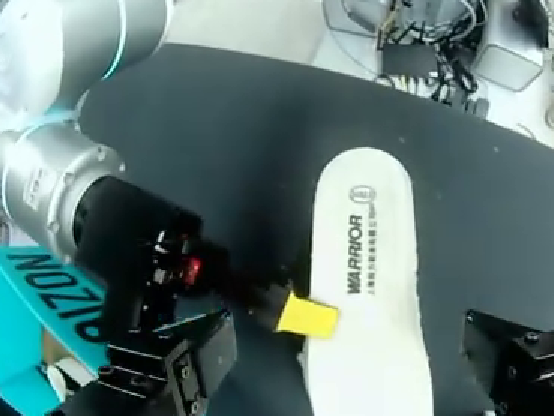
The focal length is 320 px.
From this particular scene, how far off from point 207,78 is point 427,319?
0.435 m

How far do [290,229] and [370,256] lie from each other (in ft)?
0.616

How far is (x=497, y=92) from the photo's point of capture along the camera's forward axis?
930 millimetres

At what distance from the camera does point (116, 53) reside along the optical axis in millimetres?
216

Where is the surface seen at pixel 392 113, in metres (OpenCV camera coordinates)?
(0.138, -0.117, 0.358)

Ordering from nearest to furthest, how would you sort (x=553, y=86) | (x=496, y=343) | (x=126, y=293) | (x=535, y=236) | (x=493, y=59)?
(x=496, y=343) → (x=126, y=293) → (x=535, y=236) → (x=493, y=59) → (x=553, y=86)

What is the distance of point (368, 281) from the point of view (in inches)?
7.53

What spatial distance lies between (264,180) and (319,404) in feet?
0.872

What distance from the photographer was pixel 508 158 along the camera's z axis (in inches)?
12.40

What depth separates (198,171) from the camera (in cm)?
41.5

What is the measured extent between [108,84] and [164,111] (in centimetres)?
16.7

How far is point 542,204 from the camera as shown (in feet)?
0.973

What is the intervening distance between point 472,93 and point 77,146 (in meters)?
1.138

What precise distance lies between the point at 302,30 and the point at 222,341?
1.354 metres

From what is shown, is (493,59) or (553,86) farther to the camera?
(553,86)

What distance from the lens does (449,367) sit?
1.021 feet

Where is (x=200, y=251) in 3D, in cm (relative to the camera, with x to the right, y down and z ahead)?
(-4.7, 2.6, 18.8)

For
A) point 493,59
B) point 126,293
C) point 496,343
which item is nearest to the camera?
point 496,343

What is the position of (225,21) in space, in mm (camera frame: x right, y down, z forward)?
(-283, -863, 1305)

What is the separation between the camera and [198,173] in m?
0.415

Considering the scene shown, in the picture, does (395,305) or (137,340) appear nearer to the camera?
(137,340)

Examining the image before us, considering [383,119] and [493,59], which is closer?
[383,119]

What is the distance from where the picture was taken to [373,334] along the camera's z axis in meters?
0.185
